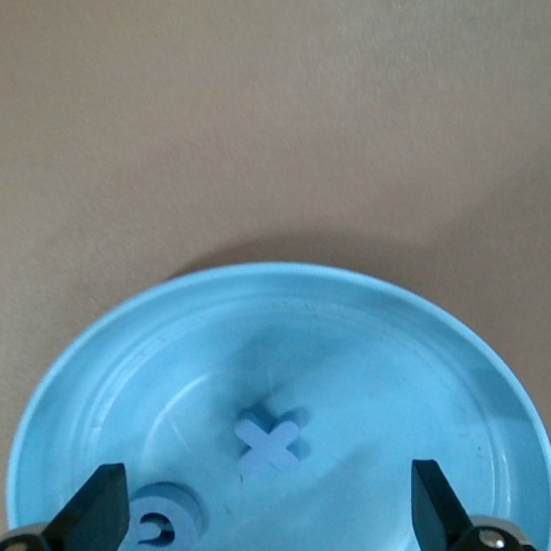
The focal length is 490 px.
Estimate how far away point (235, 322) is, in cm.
17.3
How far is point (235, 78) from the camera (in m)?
0.164
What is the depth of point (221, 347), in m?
0.178
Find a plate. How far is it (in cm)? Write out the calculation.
Location: (399, 355)
Opposite edges: (19, 427), (544, 427)
Span in the image = 544 − 19 = 525 px
True span ≈ 17.6 cm
Distance from the camera = focal length × true span / span in the image = 490 × 17.6 / 525 = 16.4 cm
